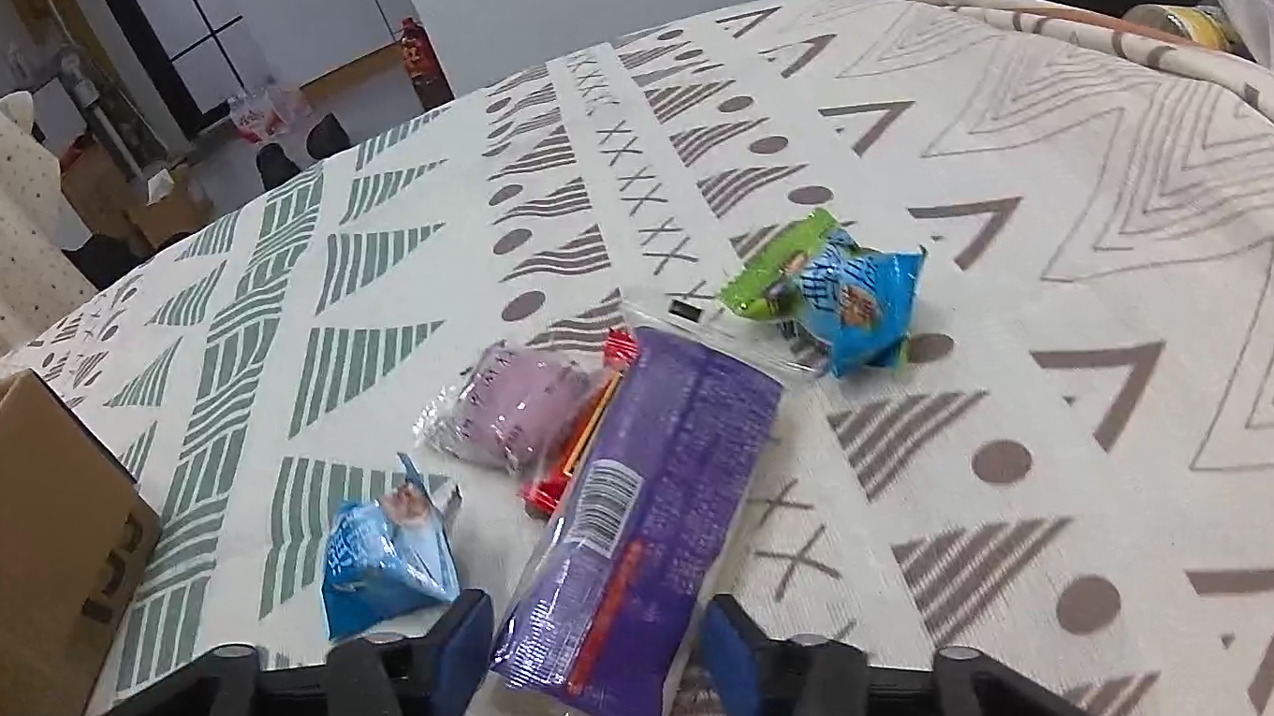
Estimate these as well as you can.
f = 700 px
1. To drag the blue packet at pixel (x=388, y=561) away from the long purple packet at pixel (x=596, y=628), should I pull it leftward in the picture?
yes
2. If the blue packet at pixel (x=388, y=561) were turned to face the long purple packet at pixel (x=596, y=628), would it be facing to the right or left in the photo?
right
